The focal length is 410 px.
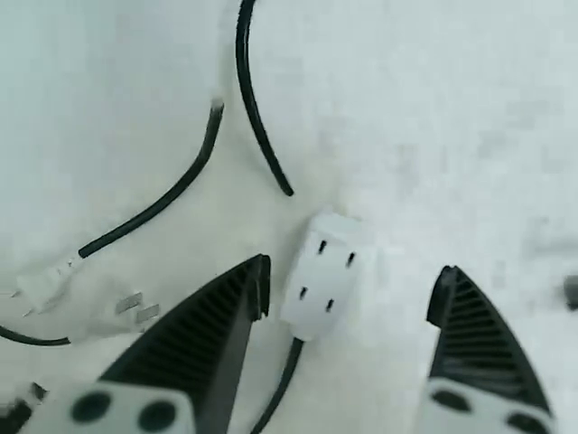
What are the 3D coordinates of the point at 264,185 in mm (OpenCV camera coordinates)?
(-10, -13, 199)

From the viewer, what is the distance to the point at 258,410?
22.4cm

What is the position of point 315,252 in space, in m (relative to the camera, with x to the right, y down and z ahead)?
(0.015, 0.019, 0.193)

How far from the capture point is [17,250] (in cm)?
25.5

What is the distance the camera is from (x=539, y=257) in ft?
0.552

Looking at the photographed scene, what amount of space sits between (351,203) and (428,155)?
39mm

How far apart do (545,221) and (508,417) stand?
11.7 cm

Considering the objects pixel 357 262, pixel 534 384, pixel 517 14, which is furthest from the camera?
pixel 357 262

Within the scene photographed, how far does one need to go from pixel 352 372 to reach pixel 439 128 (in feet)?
0.398

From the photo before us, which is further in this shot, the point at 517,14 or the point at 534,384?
the point at 517,14

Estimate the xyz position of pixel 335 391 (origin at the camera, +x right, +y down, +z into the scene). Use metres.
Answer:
(0.026, 0.090, 0.206)

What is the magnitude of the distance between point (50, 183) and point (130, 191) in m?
0.052

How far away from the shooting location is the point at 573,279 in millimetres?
165

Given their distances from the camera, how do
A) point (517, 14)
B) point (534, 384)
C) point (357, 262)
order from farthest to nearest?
point (357, 262) > point (517, 14) > point (534, 384)

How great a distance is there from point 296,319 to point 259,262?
0.087m

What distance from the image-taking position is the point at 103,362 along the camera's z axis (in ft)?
0.829

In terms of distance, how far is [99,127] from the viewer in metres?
0.225

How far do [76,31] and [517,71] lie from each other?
0.704 feet

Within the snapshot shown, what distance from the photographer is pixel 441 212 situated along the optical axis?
177 mm

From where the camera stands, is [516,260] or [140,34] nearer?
[516,260]

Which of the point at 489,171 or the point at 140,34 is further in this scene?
the point at 140,34

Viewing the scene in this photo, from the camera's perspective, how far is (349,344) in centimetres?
20.0

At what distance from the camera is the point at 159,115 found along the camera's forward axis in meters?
0.212
